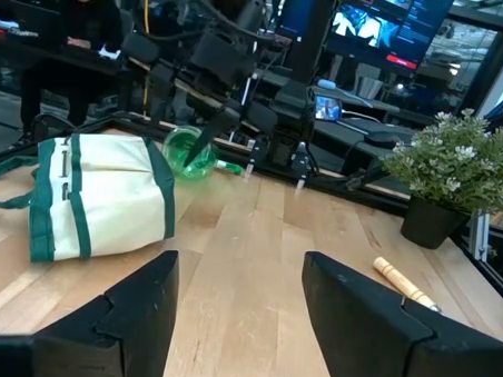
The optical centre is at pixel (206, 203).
(1) Output the position of the bottle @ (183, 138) relative to the camera: x, y, z in centimetres, axes x right, y down, z forward.
Solution: [-3.8, -10.4, 57.5]
(2) Suppose the camera sits at the origin with axes x right, y down, z forward. Where, in centimetres, is the wooden handle?
Solution: [25.6, 10.2, 46.2]
